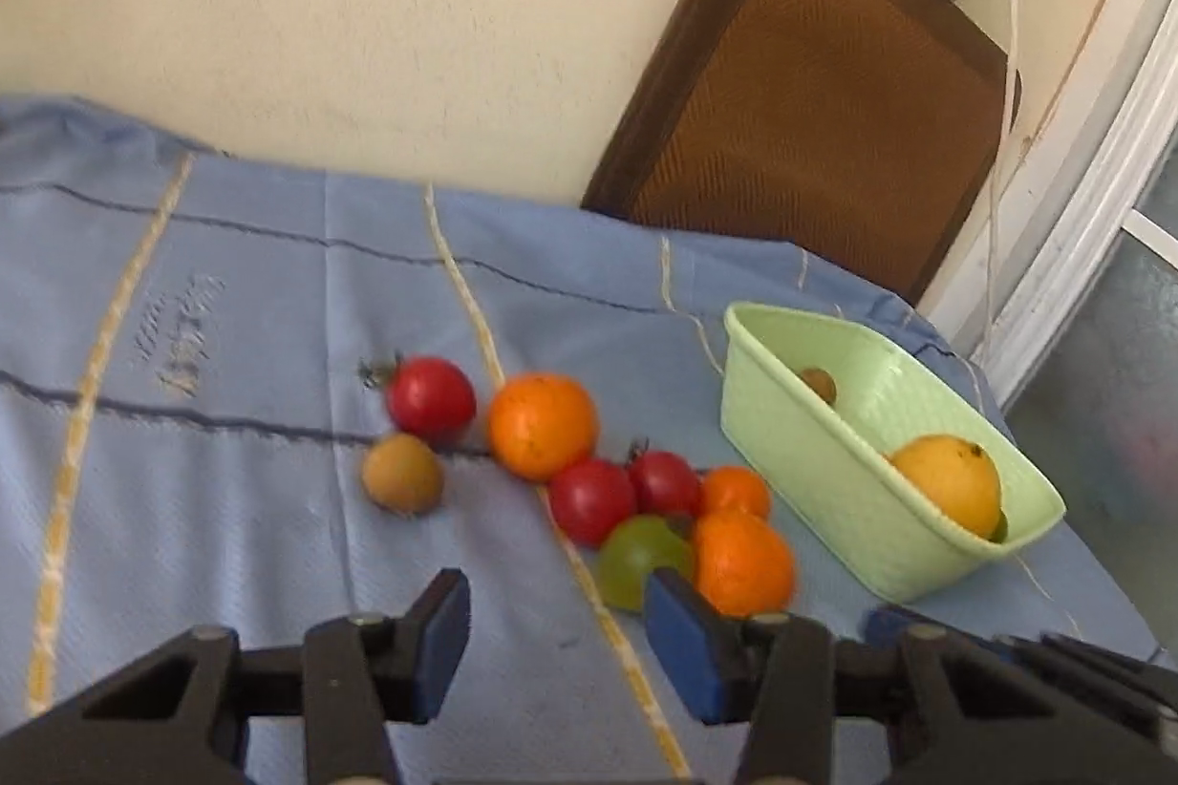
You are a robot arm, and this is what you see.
[request] Of left or right, which half of the picture lacks the small brown fruit near [404, 477]?
[reply] Right.
[request] If the green tomato near [643, 545] is pushed straight away from the small brown fruit near [404, 477], which way does the green tomato near [643, 545] slide in the image, right or left?
[reply] Right.
[request] Going by the picture, should the light green basket near [818, 455] be shifted left or right to make it more off-centre?
[reply] Right.
[request] Which way should the light green basket near [818, 455] slide to get closer to the centre of the photo, left or right?
[reply] Left.
